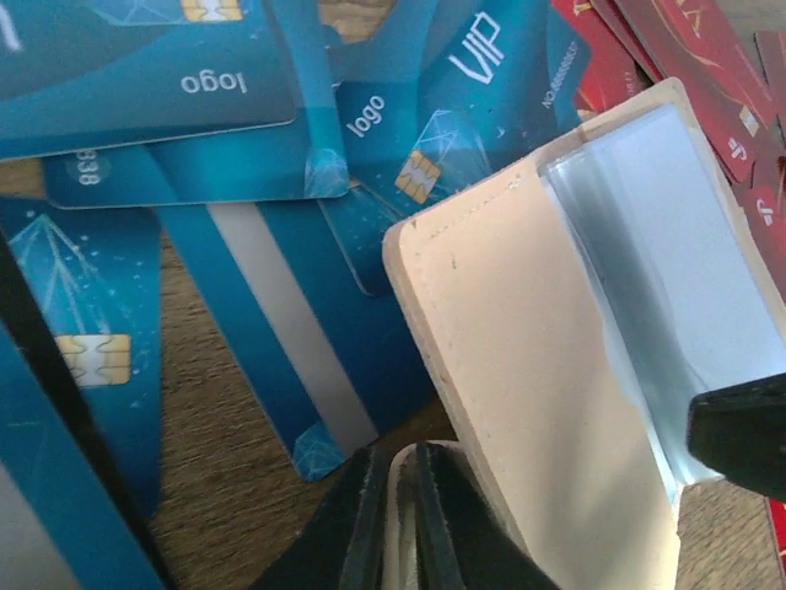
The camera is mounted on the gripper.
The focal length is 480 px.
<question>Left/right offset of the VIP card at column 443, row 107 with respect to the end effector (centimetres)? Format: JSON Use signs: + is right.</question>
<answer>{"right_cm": 1.1}</answer>
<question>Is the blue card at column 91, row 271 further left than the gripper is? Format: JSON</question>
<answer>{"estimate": true}</answer>
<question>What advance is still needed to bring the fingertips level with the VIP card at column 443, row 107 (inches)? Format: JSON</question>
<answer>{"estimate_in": 2.1}</answer>
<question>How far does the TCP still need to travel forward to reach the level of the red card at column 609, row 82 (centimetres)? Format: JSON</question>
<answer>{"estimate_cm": 9.0}</answer>
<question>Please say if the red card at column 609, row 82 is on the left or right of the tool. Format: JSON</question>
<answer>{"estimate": "right"}</answer>
